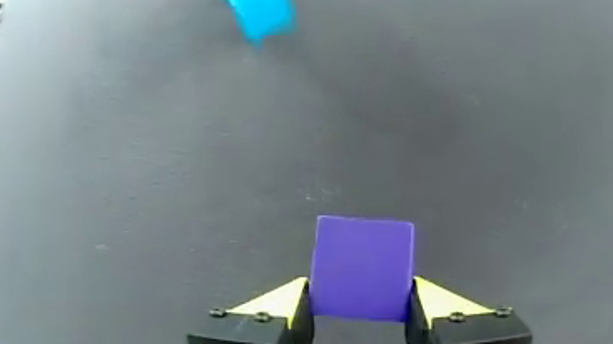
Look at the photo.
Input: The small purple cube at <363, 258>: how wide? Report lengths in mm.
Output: 31 millimeters
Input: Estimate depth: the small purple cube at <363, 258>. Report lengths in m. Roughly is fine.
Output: 0.10 meters
